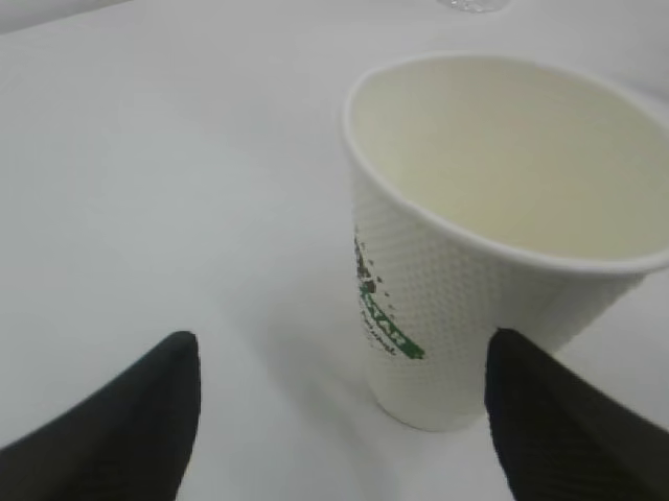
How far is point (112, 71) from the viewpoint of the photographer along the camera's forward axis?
0.365 metres

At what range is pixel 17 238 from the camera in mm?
255

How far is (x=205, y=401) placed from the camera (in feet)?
0.661

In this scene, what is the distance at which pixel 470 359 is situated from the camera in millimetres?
143

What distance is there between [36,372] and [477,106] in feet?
0.641

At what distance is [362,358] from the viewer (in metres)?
0.217

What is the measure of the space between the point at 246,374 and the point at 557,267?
0.469 feet

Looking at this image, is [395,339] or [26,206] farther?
[26,206]

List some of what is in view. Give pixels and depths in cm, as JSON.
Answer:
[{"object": "white paper cup", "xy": [492, 252], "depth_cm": 10.6}, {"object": "white bench", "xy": [157, 157], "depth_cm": 30.2}]

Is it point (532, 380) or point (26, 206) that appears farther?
point (26, 206)

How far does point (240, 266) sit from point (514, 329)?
0.498ft

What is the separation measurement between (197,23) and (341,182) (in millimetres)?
222

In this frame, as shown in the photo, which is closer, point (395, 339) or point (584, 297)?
point (584, 297)

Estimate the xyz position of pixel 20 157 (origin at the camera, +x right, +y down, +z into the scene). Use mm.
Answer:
(-180, -44, 297)

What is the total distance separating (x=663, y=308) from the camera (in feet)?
0.791

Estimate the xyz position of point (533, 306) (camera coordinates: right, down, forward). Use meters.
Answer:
(0.045, 0.016, 0.117)

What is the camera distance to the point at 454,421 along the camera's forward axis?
0.607 feet

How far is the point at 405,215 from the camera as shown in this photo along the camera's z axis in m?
0.115
